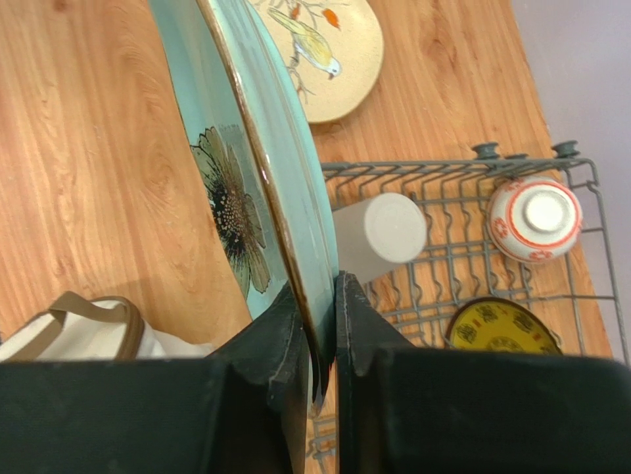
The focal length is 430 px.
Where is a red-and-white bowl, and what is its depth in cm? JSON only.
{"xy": [534, 206], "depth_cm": 49.2}
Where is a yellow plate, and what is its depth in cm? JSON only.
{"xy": [493, 326], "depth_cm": 46.8}
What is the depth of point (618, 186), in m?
0.544
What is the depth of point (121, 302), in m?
0.345
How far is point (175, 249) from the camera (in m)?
0.423
